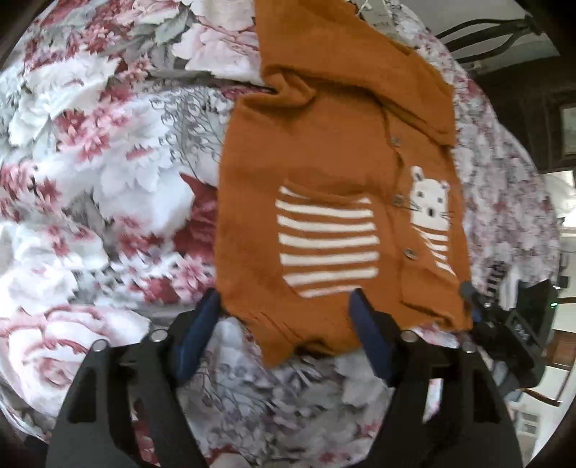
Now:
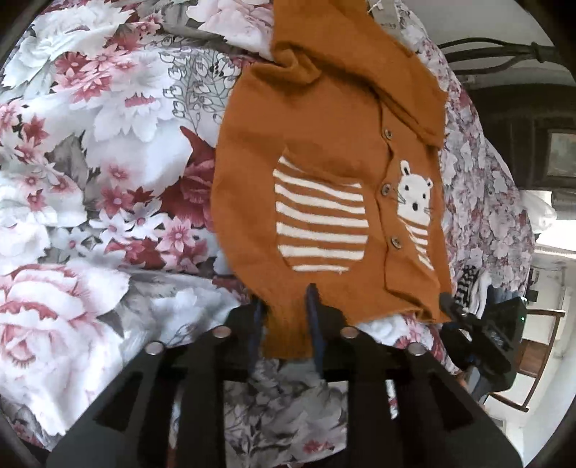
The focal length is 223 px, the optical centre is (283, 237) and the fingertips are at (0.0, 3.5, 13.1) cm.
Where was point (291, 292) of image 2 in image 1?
[301, 319]
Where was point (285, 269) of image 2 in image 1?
[293, 297]
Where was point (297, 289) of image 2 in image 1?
[307, 315]
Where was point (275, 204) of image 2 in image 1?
[278, 236]
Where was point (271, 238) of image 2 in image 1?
[277, 269]
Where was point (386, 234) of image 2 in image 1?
[399, 247]
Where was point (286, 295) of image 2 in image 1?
[296, 322]
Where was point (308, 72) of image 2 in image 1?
[302, 93]
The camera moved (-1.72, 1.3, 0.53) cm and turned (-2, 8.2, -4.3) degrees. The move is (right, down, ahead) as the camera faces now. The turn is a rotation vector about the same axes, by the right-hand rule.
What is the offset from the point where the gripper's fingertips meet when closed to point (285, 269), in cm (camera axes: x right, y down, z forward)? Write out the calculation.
In image 1: (293, 297)
Lens distortion: small
With the camera's turn undone = (293, 297) rotated by (2, -8.2, 4.3) degrees = (257, 288)
Parallax in x = 257 - 285 = -28 px
Pixels from centre = 257 - 283 = -26 px
Depth = (focal length * move right - pixels from centre * move ahead) / parallax = (223 * (-1.72) - (-26) * 0.53) / (-28) = (-383.56 - (-13.78)) / (-28) = -369.78 / (-28) = 13.2 cm
Right of the camera = (x - centre x) * depth / focal length = (285 - 283) * 13.2 / 223 = 0.1 cm
Down from the camera = (y - centre y) * depth / focal length = (269 - 237) * 13.2 / 223 = 1.9 cm
Offset = (right, down, depth) - fingertips = (0.1, 1.9, 13.2) - (0.0, 3.5, 13.1) = (0.1, -1.6, 0.1) cm
Between the fingers? maybe
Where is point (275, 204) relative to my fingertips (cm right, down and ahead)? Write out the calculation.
In image 1: (278, 236)
Lens distortion: small
With the camera's turn undone = (278, 236) rotated by (2, -8.2, 4.3) degrees = (246, 227)
Parallax in x = 246 - 275 = -29 px
Pixels from centre = 246 - 283 = -37 px
Depth = (focal length * move right - pixels from centre * move ahead) / parallax = (223 * (-1.72) - (-37) * 0.53) / (-29) = (-383.56 - (-19.61)) / (-29) = -363.95 / (-29) = 12.5 cm
Right of the camera = (x - centre x) * depth / focal length = (275 - 283) * 12.5 / 223 = -0.4 cm
Down from the camera = (y - centre y) * depth / focal length = (204 - 237) * 12.5 / 223 = -1.8 cm
Offset = (right, down, depth) - fingertips = (-0.4, -1.8, 12.5) - (0.0, 3.5, 13.1) = (-0.4, -5.3, -0.6) cm
Between the fingers? no
